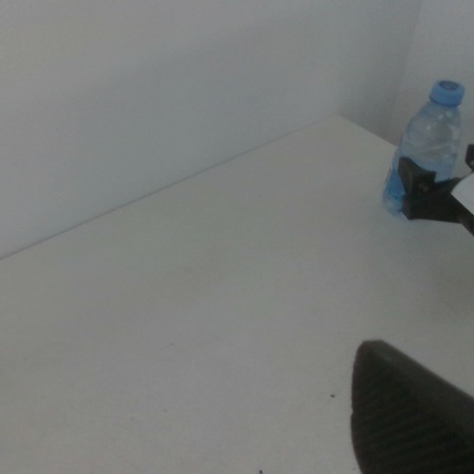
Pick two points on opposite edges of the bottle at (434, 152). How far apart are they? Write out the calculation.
True span ≈ 6.1 cm
Endpoints: (402, 139), (456, 161)
Span in pixels = √((456 - 402)² + (161 - 139)²) = 58 px
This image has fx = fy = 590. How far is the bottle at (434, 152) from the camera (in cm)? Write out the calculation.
Distance from the camera = focal length · true span / span in pixels = 590 · 6.1 / 58 = 62.1 cm
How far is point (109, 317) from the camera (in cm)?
60.9
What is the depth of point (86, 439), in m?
0.513
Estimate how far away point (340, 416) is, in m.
0.519
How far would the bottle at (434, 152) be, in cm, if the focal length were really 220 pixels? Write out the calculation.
Distance from the camera = focal length · true span / span in pixels = 220 · 6.1 / 58 = 23.1 cm
